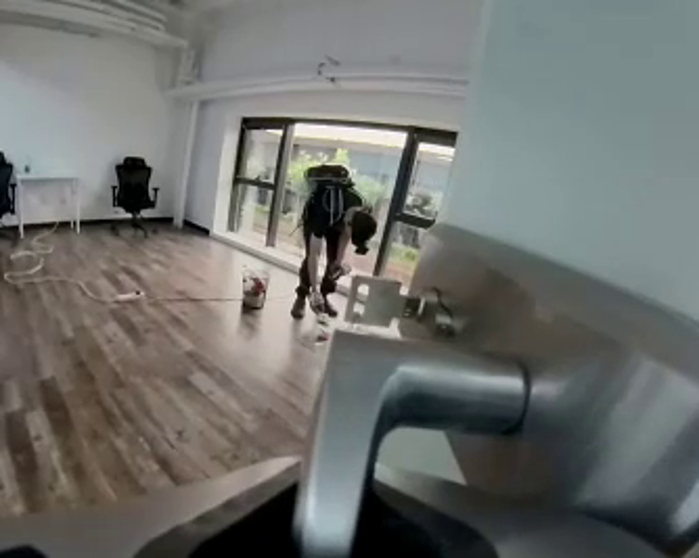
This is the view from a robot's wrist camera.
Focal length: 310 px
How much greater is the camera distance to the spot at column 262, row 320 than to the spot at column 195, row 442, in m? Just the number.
1.23
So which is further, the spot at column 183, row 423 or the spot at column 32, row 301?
spot at column 32, row 301
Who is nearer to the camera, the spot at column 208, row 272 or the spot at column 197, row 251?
spot at column 208, row 272
